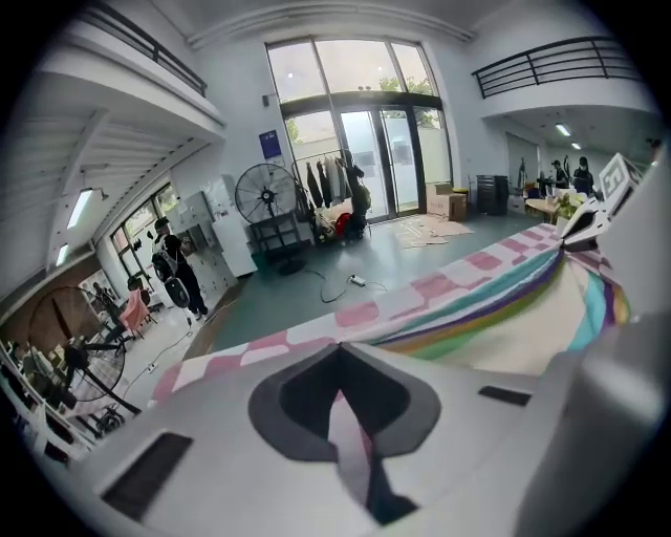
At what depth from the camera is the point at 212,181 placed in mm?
1931

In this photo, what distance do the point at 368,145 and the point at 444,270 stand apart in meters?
3.395

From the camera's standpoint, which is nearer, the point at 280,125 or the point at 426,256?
the point at 426,256

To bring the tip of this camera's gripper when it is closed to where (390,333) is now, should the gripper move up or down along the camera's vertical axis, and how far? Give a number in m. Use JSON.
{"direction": "down", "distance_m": 0.023}

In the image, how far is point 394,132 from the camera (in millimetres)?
2549

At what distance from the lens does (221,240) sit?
2.195m

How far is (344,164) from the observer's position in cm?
240.8

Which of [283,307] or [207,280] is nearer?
[283,307]

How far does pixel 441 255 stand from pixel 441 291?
1802mm

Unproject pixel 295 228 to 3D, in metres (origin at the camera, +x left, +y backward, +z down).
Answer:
(0.712, -2.655, -0.675)

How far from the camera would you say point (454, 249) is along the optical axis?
1693mm

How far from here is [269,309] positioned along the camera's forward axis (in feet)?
4.887

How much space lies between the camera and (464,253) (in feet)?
5.134

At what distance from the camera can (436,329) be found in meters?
0.154

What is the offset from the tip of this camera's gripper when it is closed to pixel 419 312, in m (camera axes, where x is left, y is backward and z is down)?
(-0.103, -0.081, 0.006)

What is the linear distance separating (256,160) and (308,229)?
4.919 ft

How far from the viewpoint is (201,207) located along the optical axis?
196.1cm

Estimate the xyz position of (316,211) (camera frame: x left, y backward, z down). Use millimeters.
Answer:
(339, -2580, -943)

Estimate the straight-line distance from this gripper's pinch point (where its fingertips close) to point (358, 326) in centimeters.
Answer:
9.5

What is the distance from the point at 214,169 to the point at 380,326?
11.080ft

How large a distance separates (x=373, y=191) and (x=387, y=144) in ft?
3.391

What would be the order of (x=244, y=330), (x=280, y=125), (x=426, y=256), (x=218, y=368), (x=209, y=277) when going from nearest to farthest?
1. (x=218, y=368)
2. (x=244, y=330)
3. (x=426, y=256)
4. (x=280, y=125)
5. (x=209, y=277)

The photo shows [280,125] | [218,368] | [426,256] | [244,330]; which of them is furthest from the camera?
[280,125]

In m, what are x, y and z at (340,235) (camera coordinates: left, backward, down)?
(-0.072, -2.766, -0.559)

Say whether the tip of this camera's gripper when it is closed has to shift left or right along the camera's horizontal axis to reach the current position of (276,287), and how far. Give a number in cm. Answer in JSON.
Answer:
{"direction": "left", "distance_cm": 73.8}

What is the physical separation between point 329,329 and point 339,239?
2655 millimetres
